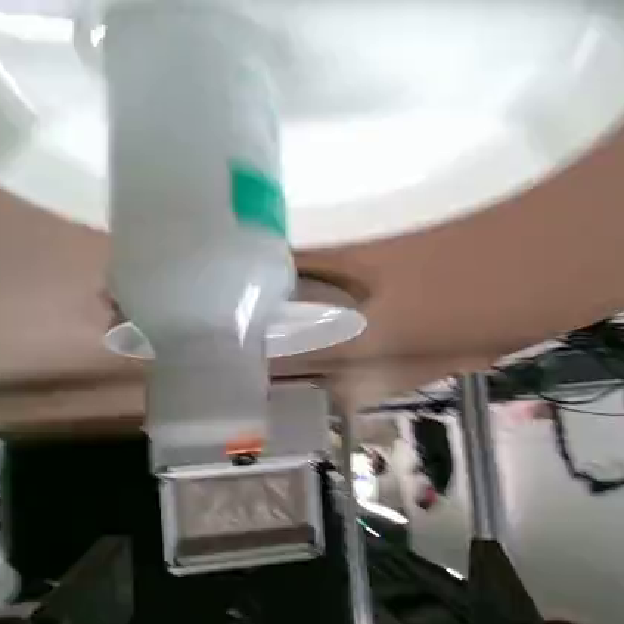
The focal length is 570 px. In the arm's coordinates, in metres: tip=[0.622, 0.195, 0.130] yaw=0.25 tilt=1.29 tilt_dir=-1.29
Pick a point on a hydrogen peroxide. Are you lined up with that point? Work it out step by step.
Hydrogen peroxide: at (193, 238)
Where the gripper would land if lowered straight down: (256, 108)
Error right in the picture ≈ -0.014 m
Error up in the picture ≈ 0.038 m, ignoring height (the point only appears below the landing spot because of the viewpoint)
Picture right, in the arm's axes = (cos(yaw), sin(yaw)) = (cos(0.25), sin(0.25)) = (0.969, 0.247)
Picture up, in the arm's axes = (-sin(yaw), cos(yaw)) = (-0.247, 0.969)
Move = error right × picture right + error up × picture up = -0.014 × (0.969, 0.247) + 0.038 × (-0.247, 0.969) = (-0.023, 0.033) m
Goal = tip + move = (0.622, 0.195) + (-0.023, 0.033) = (0.599, 0.228) m
Length of the move = √((-0.023)² + 0.033²) = 0.040 m
Lined up (within 0.02 m)? 0.040 ≥ 0.02, so no
